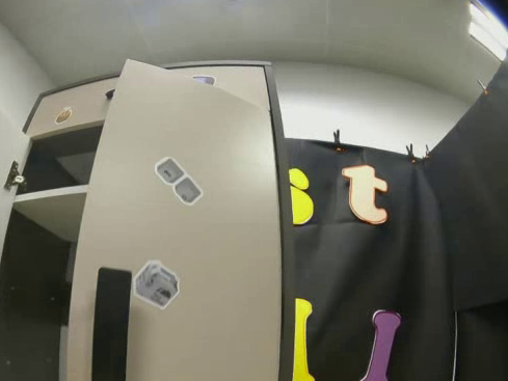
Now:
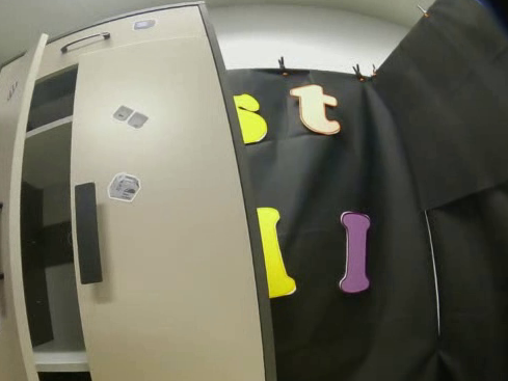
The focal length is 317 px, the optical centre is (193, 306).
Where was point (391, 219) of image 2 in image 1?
[421, 320]
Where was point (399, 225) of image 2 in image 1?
[427, 327]
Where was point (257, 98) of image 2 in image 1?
[307, 174]
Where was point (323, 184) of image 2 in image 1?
[361, 278]
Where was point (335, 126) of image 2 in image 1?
[381, 214]
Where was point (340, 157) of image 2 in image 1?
[382, 249]
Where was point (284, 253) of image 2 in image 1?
[309, 350]
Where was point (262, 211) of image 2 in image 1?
[297, 301]
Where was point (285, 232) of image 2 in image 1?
[314, 327]
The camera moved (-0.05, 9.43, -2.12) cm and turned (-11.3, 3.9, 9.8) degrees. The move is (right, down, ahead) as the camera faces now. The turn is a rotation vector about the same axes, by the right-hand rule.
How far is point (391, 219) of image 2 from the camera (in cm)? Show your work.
Same point in image 1: (421, 320)
Lens distortion: too large to triangulate
Depth by eye ≈ 81.4 cm
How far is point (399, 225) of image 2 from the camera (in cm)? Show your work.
Same point in image 1: (427, 327)
Lens distortion: too large to triangulate
Depth by eye ≈ 81.4 cm
